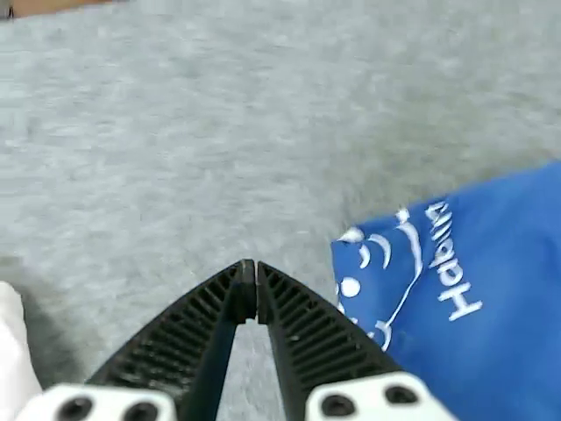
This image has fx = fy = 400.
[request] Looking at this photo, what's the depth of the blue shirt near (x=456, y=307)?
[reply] 23.0 centimetres
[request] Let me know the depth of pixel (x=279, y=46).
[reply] 28.4 centimetres
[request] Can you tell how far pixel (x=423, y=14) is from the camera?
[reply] 29.0 centimetres
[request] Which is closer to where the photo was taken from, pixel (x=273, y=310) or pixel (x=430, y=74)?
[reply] Pixel (x=273, y=310)
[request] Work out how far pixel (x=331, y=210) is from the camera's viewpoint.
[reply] 26.3 centimetres
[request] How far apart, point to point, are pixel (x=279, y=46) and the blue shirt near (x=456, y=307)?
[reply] 20.6 centimetres
